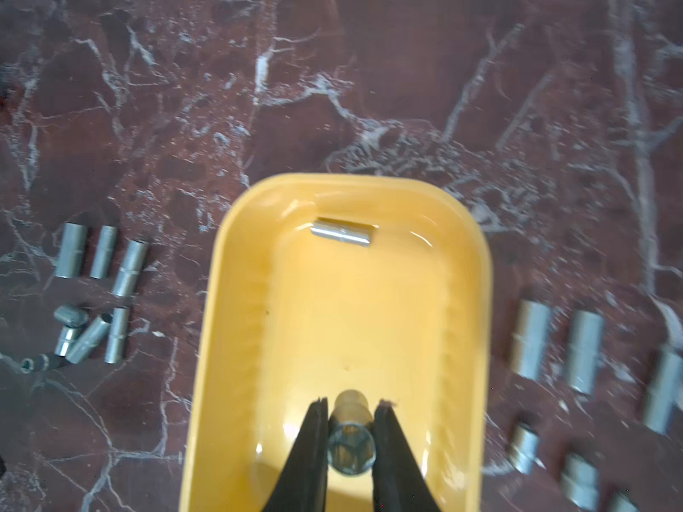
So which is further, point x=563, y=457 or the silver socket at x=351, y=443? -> point x=563, y=457
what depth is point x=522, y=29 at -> 22.2 centimetres
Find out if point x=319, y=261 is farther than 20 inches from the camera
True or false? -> false
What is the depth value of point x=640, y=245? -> 19.5 centimetres
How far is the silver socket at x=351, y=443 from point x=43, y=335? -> 36.1 centimetres
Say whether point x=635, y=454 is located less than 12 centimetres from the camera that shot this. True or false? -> false
